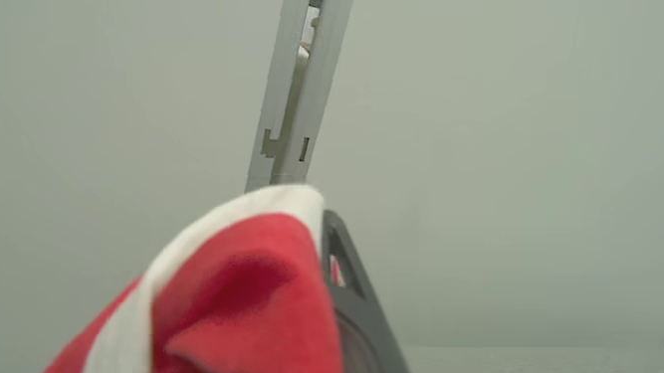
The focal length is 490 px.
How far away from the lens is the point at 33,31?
52.9 cm

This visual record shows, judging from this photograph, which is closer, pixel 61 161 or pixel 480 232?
pixel 61 161

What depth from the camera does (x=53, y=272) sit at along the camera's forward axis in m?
0.611

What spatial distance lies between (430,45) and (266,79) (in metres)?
0.224

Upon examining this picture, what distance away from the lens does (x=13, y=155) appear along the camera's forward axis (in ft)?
1.827

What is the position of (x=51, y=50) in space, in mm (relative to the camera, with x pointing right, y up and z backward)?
(-316, 154, -540)

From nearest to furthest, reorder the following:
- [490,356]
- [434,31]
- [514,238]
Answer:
[490,356] → [434,31] → [514,238]

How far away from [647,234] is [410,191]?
0.488 m

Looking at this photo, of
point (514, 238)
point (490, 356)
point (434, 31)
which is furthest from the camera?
point (514, 238)

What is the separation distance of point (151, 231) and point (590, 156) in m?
0.682

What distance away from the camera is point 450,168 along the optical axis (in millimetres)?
744

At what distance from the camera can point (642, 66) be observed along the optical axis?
795mm

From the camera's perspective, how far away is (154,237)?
63.8 cm

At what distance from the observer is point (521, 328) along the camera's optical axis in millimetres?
885

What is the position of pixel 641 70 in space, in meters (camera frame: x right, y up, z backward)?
(0.473, 0.177, -0.797)

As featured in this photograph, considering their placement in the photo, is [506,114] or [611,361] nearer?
[611,361]

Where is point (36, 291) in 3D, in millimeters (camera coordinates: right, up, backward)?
(-389, -138, -610)

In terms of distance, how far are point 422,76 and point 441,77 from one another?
28mm

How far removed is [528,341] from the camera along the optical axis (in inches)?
35.23

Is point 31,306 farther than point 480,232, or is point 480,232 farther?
point 480,232

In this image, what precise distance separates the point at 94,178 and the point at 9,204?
10.5 cm

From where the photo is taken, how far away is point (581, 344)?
37.27 inches

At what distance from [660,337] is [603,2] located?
0.689 metres
